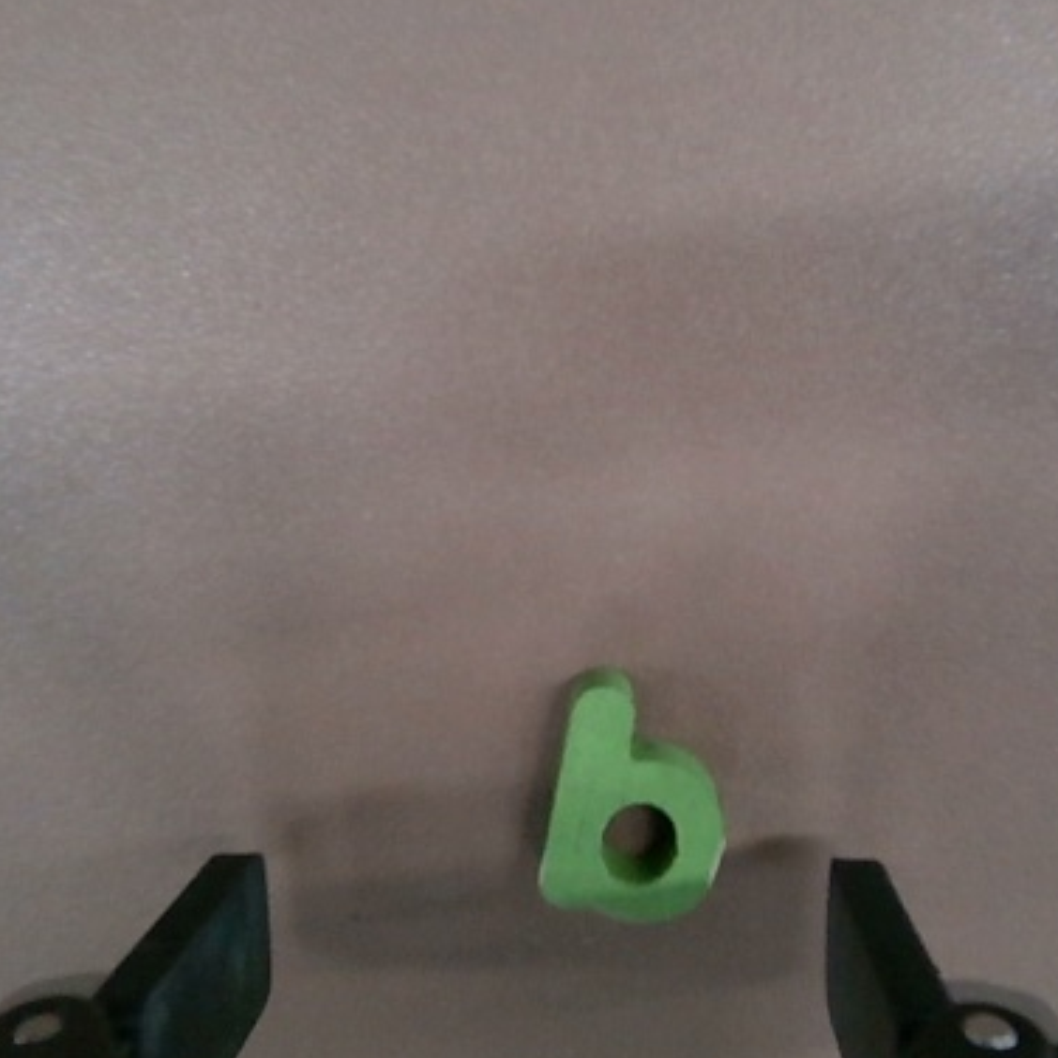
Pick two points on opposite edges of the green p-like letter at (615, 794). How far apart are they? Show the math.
True size: about 2.2 cm
Opposite edges: (558, 784), (721, 814)
Size in pixels = sqrt((721 - 558)^2 + (814 - 784)^2) = 166 px
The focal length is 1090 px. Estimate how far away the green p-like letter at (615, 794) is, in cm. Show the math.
Depth = focal length * true size / size in pixels = 1090 * 2.2 / 166 = 14.4 cm
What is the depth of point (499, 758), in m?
0.15
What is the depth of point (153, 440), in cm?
14.7
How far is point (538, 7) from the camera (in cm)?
13.7
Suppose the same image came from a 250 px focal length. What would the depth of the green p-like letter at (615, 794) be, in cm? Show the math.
Depth = focal length * true size / size in pixels = 250 * 2.2 / 166 = 3.3 cm
